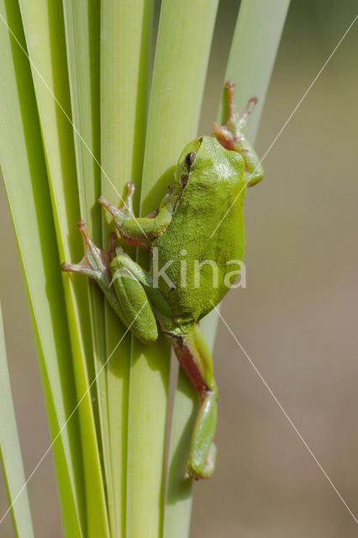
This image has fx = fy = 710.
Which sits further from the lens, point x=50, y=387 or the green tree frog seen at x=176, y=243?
The green tree frog seen at x=176, y=243.
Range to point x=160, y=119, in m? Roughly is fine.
The camera is 0.11 metres from point x=160, y=119.
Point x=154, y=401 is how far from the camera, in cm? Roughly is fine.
That's 12 centimetres.
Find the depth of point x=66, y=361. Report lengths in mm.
That's 110 millimetres.
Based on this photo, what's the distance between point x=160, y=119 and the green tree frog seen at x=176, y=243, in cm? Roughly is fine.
The distance is about 3 centimetres.
